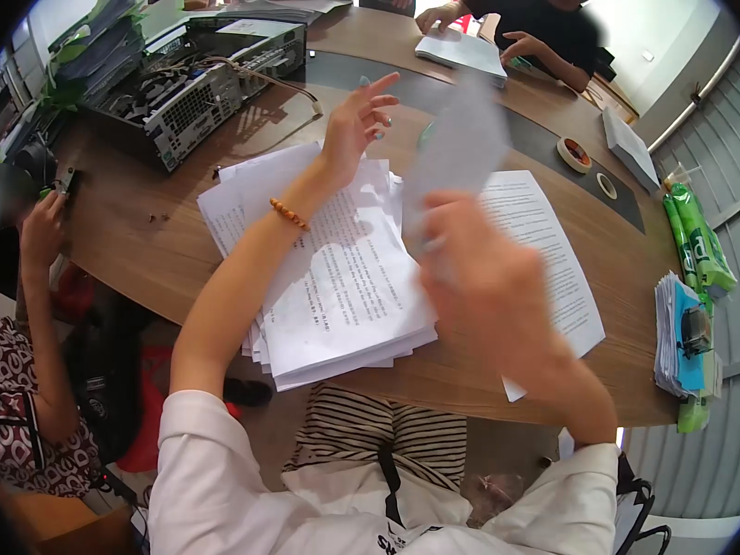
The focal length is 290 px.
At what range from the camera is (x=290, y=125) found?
36.8cm

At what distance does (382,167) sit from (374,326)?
194 millimetres

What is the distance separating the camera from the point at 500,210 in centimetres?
36.0

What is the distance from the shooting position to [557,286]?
0.332 m

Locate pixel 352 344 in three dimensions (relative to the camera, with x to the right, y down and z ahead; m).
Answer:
(-0.015, 0.055, 0.232)

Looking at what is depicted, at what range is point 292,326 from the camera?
24.5 cm

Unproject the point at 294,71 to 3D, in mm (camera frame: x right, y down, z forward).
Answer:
(-138, -375, 407)

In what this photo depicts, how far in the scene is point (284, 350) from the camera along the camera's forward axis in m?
0.229

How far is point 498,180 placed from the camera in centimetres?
38.1

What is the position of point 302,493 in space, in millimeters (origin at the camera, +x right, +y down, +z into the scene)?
(-108, 340, 346)

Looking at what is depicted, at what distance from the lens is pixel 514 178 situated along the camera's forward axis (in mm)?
389

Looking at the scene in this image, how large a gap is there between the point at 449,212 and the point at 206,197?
0.235 m

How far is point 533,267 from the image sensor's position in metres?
0.131

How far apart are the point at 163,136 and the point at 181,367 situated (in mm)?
279

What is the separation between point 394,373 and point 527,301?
0.178 m

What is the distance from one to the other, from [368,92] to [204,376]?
0.293 metres

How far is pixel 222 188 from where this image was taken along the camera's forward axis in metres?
0.254

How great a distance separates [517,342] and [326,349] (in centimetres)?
15.1
